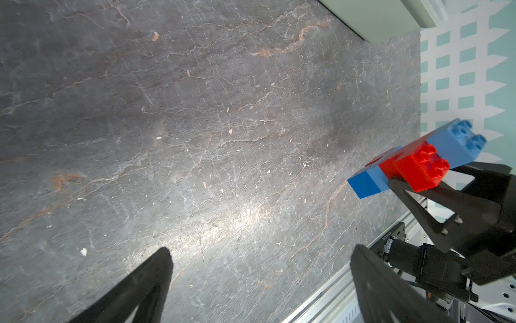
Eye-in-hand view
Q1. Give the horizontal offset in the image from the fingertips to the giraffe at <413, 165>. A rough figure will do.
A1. right by 15 centimetres

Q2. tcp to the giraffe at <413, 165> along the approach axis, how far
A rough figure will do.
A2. 9 centimetres

